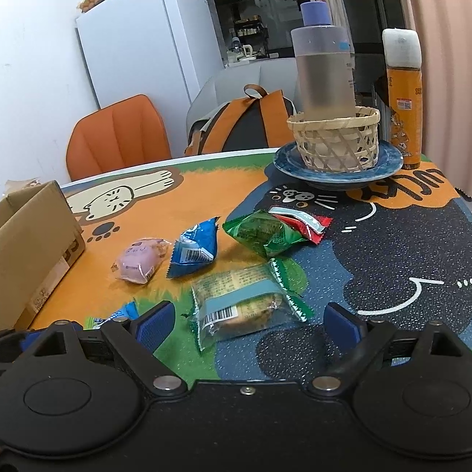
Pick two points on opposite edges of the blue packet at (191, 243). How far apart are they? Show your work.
Real span ≈ 3.5 cm
Endpoints: (185, 231), (203, 267)
Apparent span = sqrt((203 - 185)^2 + (267 - 231)^2) = 40 px
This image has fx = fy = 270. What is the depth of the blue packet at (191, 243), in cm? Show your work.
Distance = focal length * real span / apparent span = 270 * 3.5 / 40 = 23.6 cm
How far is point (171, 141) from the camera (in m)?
1.115
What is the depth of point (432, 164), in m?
0.315
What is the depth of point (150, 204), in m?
0.373
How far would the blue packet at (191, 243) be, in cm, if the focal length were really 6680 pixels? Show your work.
Distance = focal length * real span / apparent span = 6680 * 3.5 / 40 = 584.5 cm
